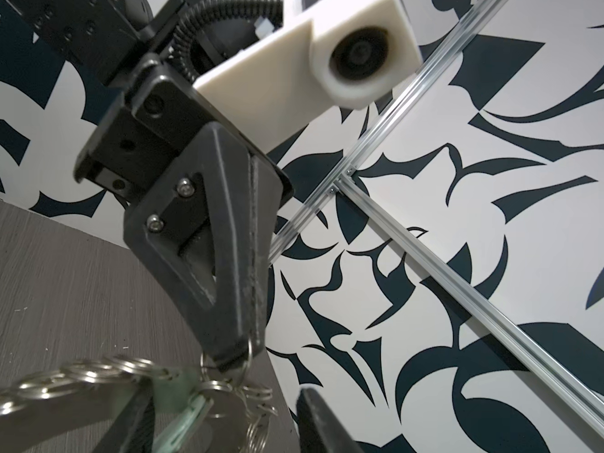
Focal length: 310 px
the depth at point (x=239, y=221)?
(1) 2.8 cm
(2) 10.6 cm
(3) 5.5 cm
(2)
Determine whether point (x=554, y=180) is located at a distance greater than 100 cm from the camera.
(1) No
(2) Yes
(1)
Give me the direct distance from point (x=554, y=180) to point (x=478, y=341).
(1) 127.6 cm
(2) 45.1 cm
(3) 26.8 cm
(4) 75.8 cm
(3)
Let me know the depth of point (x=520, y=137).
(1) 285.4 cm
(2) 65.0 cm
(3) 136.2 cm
(2)
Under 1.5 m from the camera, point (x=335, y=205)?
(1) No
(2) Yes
(2)
